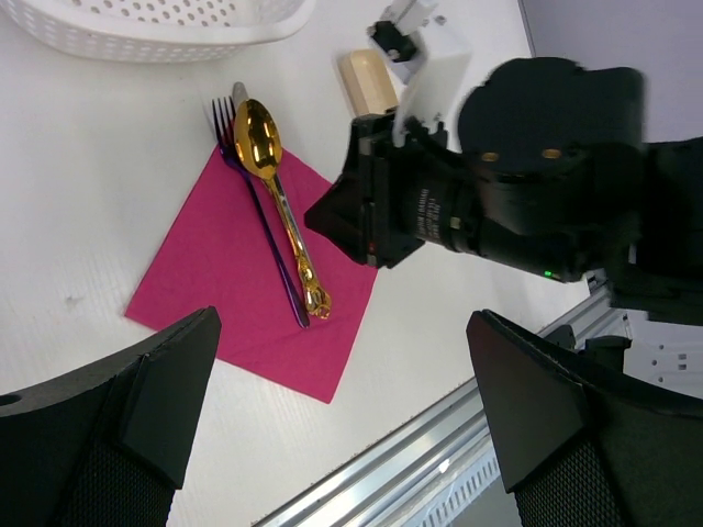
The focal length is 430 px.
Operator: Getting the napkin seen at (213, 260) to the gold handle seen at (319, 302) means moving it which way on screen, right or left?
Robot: Right.
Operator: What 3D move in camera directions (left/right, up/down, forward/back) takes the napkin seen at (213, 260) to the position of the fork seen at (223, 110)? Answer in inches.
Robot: 0.1 inches right, then 5.3 inches up, then 0.8 inches forward.
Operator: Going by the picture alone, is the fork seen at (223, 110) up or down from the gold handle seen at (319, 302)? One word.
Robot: Up.
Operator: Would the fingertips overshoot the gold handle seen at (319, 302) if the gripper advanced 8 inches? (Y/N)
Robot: Y.
